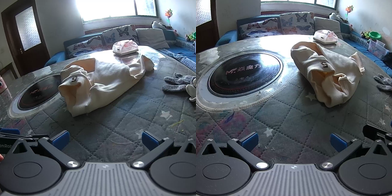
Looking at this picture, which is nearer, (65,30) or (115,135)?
(115,135)

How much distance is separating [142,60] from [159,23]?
236.5 centimetres

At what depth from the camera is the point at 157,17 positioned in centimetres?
218.9

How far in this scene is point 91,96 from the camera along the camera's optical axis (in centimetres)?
23.8

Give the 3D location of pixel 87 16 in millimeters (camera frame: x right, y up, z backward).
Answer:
(-284, 1998, -2212)

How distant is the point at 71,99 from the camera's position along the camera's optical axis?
0.266m

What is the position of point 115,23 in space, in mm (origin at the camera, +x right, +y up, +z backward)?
(379, 1791, -2245)

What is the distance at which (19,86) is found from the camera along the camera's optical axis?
0.531m

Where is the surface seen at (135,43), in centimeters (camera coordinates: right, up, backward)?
(19.6, 29.7, -53.5)

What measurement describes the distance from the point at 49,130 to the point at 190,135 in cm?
28.6

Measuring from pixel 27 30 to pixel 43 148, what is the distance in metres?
2.822

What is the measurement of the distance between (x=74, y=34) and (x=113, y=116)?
2.087 m

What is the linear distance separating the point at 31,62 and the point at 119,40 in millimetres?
1927

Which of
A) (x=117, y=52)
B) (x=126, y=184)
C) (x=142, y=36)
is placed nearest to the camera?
(x=126, y=184)

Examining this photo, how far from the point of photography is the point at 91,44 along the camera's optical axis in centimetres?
175.6

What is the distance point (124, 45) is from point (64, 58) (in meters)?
1.379

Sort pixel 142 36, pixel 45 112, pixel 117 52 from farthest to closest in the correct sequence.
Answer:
pixel 142 36 → pixel 117 52 → pixel 45 112

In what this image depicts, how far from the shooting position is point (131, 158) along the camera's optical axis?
14.5 cm

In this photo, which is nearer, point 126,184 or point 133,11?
point 126,184

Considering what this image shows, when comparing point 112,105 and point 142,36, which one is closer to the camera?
point 112,105

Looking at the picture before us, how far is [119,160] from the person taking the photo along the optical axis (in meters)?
0.146

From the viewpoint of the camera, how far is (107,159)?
0.500ft

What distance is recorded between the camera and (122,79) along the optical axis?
27.8 cm
